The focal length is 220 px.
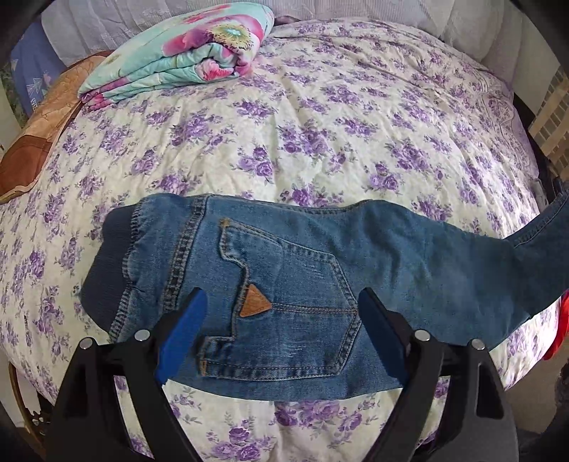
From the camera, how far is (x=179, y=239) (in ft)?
0.429

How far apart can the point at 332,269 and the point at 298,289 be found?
36 millimetres

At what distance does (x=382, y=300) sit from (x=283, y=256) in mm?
95

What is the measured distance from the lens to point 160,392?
4.4 centimetres

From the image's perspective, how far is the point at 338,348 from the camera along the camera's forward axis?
5.78 inches

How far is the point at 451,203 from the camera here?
23.0 centimetres

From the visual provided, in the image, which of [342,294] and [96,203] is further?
[96,203]

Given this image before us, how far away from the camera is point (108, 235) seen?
0.438 feet

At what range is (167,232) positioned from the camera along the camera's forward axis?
13.1 centimetres

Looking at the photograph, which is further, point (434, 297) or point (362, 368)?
point (434, 297)

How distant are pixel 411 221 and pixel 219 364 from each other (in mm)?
198

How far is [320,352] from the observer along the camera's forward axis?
0.470 ft

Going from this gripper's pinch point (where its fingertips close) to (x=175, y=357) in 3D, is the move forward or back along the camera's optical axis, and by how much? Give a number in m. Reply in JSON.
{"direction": "back", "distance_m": 0.062}

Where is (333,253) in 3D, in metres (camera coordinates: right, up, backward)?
(0.045, -0.017, -0.185)

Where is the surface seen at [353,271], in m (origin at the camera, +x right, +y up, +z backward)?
(0.062, -0.033, -0.181)

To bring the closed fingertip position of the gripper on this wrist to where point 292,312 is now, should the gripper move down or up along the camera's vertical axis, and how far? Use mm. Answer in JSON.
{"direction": "down", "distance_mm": 23}

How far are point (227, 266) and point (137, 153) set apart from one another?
0.770 ft

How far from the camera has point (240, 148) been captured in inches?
9.41

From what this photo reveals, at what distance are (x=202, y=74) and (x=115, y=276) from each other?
36.0 centimetres

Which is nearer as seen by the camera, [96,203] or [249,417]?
[249,417]

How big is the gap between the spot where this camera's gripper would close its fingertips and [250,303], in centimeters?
2.5

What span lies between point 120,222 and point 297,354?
166 mm

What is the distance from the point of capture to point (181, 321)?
0.261ft

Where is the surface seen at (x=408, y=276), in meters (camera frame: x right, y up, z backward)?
(0.116, -0.039, -0.175)

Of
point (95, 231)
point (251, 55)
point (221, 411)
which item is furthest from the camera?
point (251, 55)

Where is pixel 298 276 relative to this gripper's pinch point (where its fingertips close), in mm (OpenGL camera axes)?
(13, 1, -39)

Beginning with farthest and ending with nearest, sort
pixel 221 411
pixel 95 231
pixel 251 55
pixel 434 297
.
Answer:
1. pixel 251 55
2. pixel 95 231
3. pixel 434 297
4. pixel 221 411
